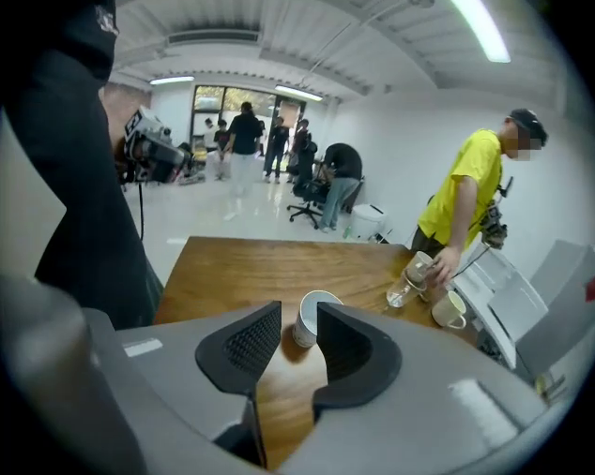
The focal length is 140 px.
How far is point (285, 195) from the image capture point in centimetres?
292.5

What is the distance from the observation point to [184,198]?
197.6 cm

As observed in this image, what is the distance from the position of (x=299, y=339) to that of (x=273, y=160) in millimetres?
3959

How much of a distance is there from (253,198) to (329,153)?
1559mm

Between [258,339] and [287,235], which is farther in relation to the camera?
[287,235]

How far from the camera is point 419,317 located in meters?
0.316

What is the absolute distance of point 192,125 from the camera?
2956mm

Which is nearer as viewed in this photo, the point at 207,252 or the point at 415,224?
the point at 207,252

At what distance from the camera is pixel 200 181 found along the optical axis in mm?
2652

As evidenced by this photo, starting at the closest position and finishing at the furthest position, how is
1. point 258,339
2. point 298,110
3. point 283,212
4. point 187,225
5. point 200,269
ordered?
point 258,339 → point 200,269 → point 187,225 → point 283,212 → point 298,110

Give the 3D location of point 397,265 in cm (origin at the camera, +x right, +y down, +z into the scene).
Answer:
(41.1, 11.8, 50.8)

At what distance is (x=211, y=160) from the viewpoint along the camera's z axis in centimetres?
270.4

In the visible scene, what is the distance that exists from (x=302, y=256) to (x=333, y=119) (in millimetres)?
4938

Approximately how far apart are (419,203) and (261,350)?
91.61 inches

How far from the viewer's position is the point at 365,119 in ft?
7.711

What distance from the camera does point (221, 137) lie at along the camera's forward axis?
2579 millimetres

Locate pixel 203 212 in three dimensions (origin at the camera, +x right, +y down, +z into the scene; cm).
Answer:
(-135.4, -35.6, 179.2)

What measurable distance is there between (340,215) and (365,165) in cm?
118.7

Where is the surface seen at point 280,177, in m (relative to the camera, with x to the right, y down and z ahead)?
(-0.521, -1.800, 4.014)

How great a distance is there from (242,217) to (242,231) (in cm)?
33.8

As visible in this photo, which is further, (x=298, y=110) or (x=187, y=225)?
(x=298, y=110)

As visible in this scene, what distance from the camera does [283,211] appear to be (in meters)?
2.323

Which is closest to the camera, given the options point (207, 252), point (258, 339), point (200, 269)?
point (258, 339)
